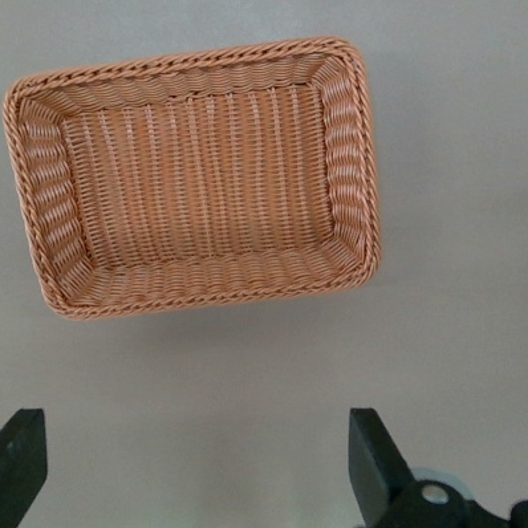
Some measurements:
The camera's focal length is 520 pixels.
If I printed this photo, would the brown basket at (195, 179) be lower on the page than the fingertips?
no
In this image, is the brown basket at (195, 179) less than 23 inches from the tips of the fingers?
yes
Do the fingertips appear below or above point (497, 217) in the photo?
below
